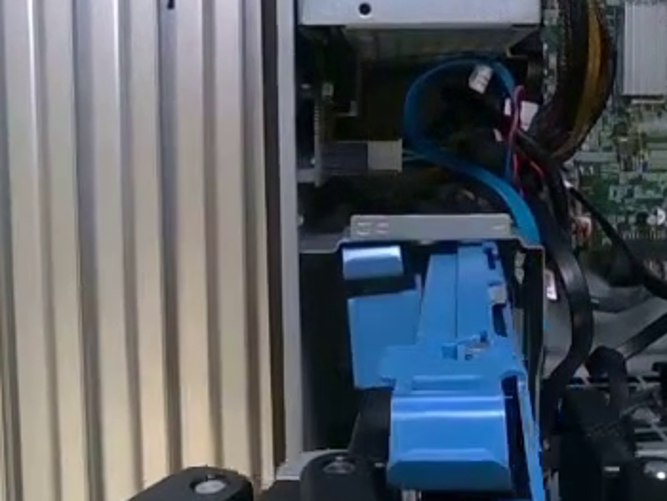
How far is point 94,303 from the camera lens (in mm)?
379

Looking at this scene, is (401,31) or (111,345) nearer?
(401,31)

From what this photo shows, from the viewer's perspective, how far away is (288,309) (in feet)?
0.658

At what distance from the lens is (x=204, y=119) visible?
0.362m

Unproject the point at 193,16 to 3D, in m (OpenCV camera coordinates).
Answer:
(-0.065, -0.110, 0.355)

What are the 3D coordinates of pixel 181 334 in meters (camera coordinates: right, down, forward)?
(-0.072, 0.039, 0.378)

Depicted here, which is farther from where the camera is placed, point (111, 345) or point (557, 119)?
point (111, 345)

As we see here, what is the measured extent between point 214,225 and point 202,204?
0.011 m

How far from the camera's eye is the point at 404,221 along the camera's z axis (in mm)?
208

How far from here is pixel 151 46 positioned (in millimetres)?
358

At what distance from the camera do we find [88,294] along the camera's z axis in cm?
37.9

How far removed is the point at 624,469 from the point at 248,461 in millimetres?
298

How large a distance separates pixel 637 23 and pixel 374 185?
15.4cm

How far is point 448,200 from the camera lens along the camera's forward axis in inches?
10.14

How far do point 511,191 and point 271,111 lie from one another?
0.097 metres

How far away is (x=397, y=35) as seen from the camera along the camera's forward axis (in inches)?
7.94

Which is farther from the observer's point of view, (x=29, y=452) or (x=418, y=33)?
(x=29, y=452)
